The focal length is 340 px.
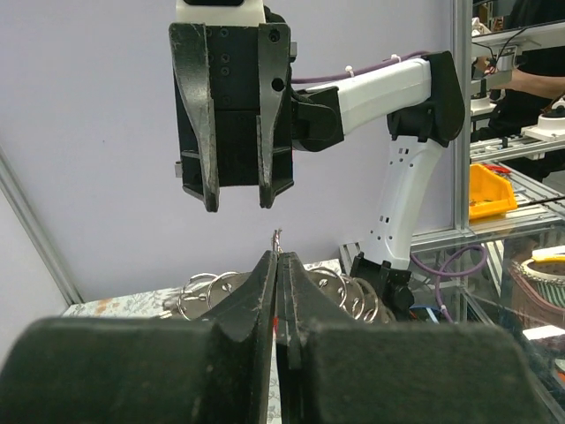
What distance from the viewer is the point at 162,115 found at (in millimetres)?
746

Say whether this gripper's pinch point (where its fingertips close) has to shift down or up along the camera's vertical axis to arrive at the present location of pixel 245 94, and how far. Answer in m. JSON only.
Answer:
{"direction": "up", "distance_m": 0.096}

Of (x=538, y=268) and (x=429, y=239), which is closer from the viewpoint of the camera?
(x=538, y=268)

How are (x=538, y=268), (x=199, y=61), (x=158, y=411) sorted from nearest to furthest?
(x=158, y=411), (x=199, y=61), (x=538, y=268)

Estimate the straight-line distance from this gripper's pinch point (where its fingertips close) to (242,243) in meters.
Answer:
0.737

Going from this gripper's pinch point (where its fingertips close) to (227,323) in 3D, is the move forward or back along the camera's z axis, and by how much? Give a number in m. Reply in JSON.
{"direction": "back", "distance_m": 0.077}

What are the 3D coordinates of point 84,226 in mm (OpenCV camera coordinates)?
(-501, 24, 851)

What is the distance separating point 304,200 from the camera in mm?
835

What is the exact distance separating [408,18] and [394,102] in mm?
383

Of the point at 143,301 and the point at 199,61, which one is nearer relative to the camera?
the point at 199,61

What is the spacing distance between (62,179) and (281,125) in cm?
78.1

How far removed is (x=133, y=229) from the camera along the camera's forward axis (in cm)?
85.7

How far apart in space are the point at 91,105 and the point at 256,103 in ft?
2.213

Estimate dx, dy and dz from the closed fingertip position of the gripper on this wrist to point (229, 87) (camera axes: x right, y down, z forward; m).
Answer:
(-0.031, -0.101, 0.067)

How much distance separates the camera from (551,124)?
1.181 metres

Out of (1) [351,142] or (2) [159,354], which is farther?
(1) [351,142]

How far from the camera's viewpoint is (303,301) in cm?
8.9

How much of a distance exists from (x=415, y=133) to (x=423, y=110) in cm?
3.3

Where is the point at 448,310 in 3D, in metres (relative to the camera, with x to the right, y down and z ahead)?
(0.289, 0.165, 0.600)

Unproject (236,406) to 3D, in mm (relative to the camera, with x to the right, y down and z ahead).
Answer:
(-7, 27, 49)

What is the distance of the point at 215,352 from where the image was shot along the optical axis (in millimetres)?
35

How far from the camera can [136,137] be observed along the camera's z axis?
76.4 centimetres

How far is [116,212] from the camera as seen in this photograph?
83.7 centimetres

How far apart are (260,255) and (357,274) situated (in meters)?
0.404

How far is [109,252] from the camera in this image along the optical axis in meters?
0.882

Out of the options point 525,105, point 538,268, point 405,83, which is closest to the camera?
point 405,83

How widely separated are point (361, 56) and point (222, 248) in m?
0.552
